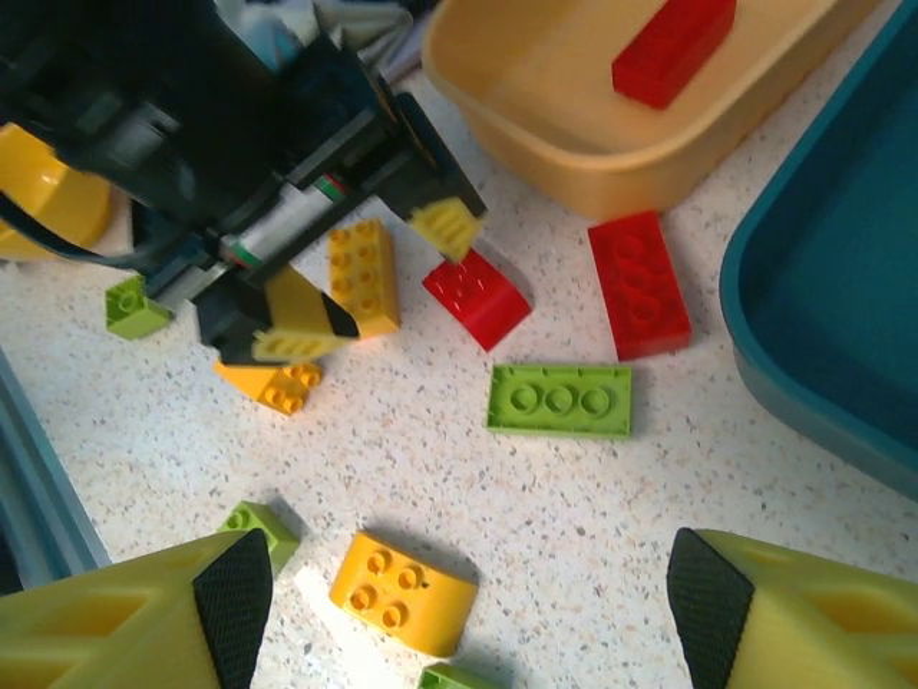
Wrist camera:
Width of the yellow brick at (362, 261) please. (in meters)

Around 0.034 metres

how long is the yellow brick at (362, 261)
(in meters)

Around 0.065 metres

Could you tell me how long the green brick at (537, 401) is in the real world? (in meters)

Around 0.063 metres

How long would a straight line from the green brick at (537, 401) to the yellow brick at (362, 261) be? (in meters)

Around 0.123 metres

